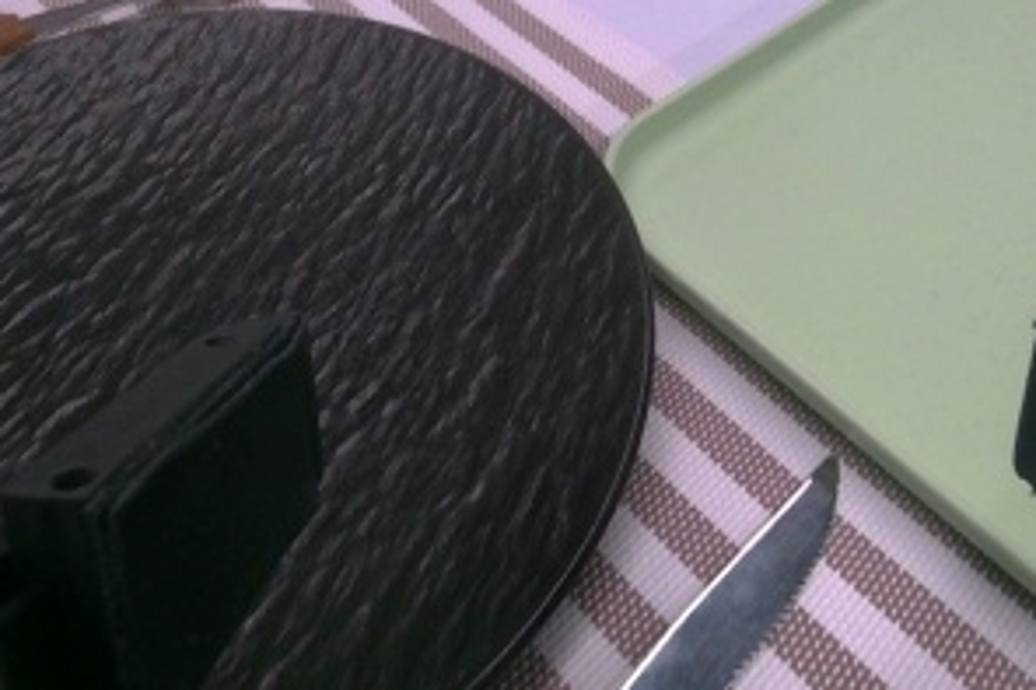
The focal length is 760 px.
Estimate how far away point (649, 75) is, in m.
0.253
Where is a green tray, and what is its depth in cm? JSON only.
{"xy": [1023, 131], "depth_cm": 24.5}
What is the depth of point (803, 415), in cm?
18.4
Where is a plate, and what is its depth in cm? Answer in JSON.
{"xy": [187, 173], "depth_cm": 20.0}
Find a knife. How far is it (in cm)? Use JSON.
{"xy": [694, 663], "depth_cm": 15.0}
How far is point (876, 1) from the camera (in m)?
0.278
